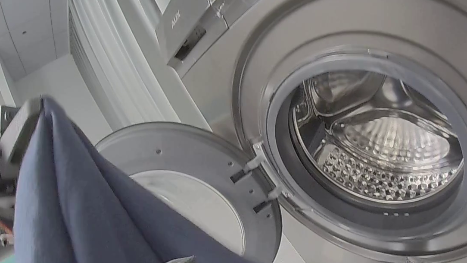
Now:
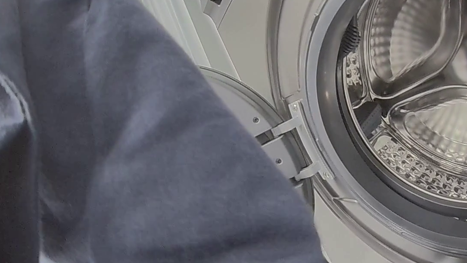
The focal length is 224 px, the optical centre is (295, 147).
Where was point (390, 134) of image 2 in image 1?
[334, 143]
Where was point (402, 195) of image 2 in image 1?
[346, 202]
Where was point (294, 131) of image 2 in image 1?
[259, 166]
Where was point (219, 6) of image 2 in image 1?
[183, 63]
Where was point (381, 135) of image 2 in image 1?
[326, 144]
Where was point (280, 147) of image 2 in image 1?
[250, 180]
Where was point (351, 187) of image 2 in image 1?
[309, 201]
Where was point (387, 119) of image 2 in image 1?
[330, 132]
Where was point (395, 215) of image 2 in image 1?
[342, 218]
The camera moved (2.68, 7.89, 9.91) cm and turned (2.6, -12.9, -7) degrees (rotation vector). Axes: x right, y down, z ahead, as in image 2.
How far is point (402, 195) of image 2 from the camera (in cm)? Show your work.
Match in image 1: (346, 202)
Lens distortion: too large to triangulate
Depth ≈ 32.4 cm
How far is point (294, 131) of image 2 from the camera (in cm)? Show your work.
Match in image 1: (259, 166)
Lens distortion: small
Corrected for the turn = (259, 166) rotated by (-2.6, 12.9, 7) degrees = (307, 175)
Disparity in y = 175 - 131 = 44 px
Pixels from centre = 175 - 147 = 28 px
Depth = (focal length × move down - pixels from centre × move ahead) / disparity = (224 × 7.89 - 28 × 9.91) / 44 = (1767.36 - 277.48) / 44 = 1489.88 / 44 = 33.9 cm
